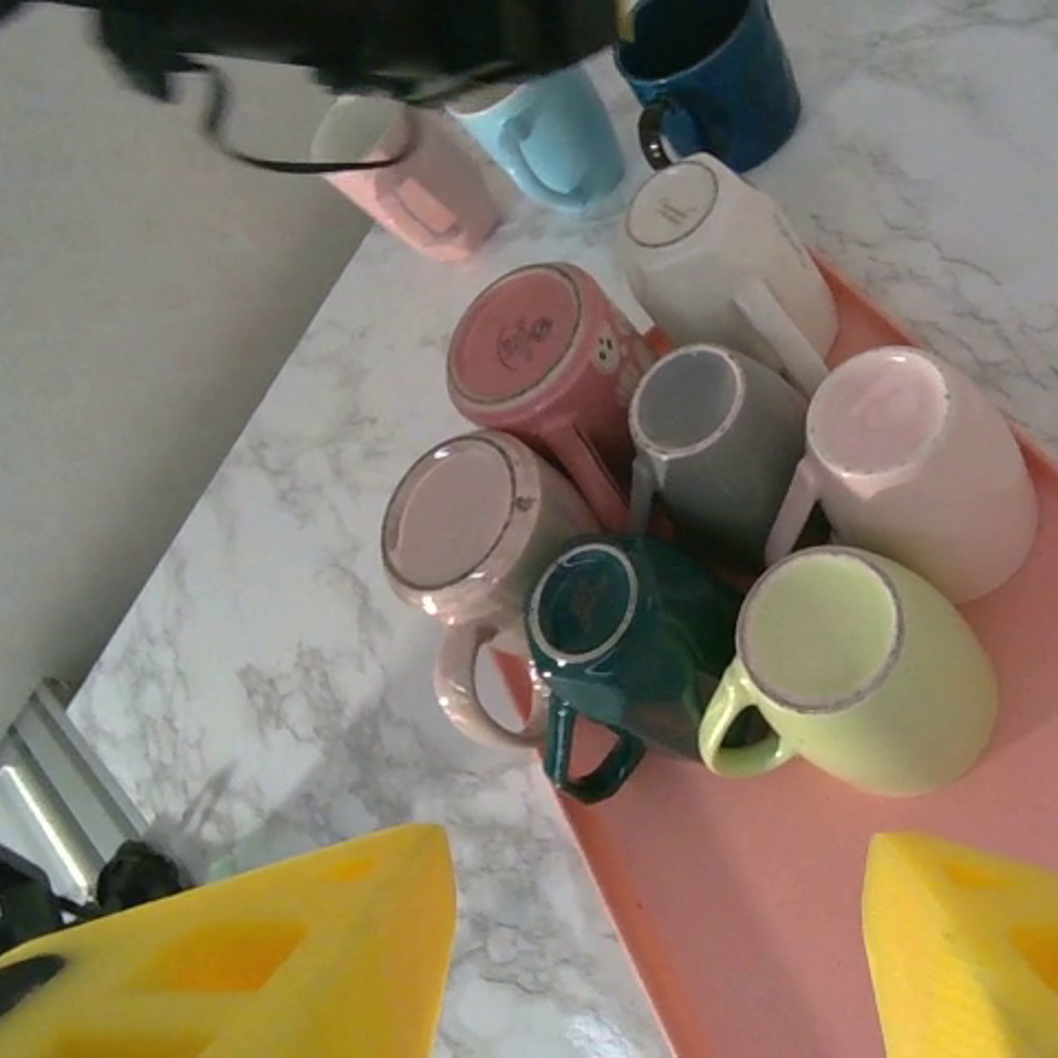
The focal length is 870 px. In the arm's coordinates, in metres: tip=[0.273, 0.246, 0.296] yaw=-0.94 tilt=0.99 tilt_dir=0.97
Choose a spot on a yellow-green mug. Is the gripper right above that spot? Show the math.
Yellow-green mug: at (854, 673)
Spot straight below the gripper: (1008, 950)
Gap right in the picture ≈ -0.020 m
Gap up in the picture ≈ 0.076 m
Picture right, in the arm's axes = (cos(yaw), sin(yaw)) = (cos(-0.94), sin(-0.94)) = (0.590, -0.808)
Picture up, in the arm's axes = (-sin(yaw), cos(yaw)) = (0.808, 0.590)
Move = gap right × picture right + gap up × picture up = -0.020 × (0.590, -0.808) + 0.076 × (0.808, 0.590) = (0.050, 0.061) m
New position = tip + move = (0.273, 0.246) + (0.050, 0.061) = (0.323, 0.307) m
Length of the move = √(0.050² + 0.061²) = 0.079 m
Lined up (within 0.02 m)? 0.079 ≥ 0.02, so no
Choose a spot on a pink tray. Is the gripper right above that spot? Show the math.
Pink tray: at (1052, 818)
Spot straight below the gripper: (1008, 950)
Gap right in the picture ≈ 0.023 m
Gap up in the picture ≈ 0.044 m
Picture right, in the arm's axes = (cos(yaw), sin(yaw)) = (cos(-0.94), sin(-0.94)) = (0.590, -0.808)
Picture up, in the arm's axes = (-sin(yaw), cos(yaw)) = (0.808, 0.590)
Move = gap right × picture right + gap up × picture up = 0.023 × (0.590, -0.808) + 0.044 × (0.808, 0.590) = (0.049, 0.007) m
New position = tip + move = (0.273, 0.246) + (0.049, 0.007) = (0.322, 0.253) m
Length of the move = √(0.049² + 0.007²) = 0.049 m
Lined up (within 0.02 m)? 0.049 ≥ 0.02, so no
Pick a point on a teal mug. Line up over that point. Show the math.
Teal mug: at (622, 629)
Spot straight below the gripper: (1008, 950)
Gap right in the picture ≈ -0.098 m
Gap up in the picture ≈ 0.101 m
Picture right, in the arm's axes = (cos(yaw), sin(yaw)) = (cos(-0.94), sin(-0.94)) = (0.590, -0.808)
Picture up, in the arm's axes = (-sin(yaw), cos(yaw)) = (0.808, 0.590)
Move = gap right × picture right + gap up × picture up = -0.098 × (0.590, -0.808) + 0.101 × (0.808, 0.590) = (0.024, 0.139) m
New position = tip + move = (0.273, 0.246) + (0.024, 0.139) = (0.297, 0.385) m
Length of the move = √(0.024² + 0.139²) = 0.141 m
Lined up before the move (within 0.02 m)? 0.141 ≥ 0.02, so no
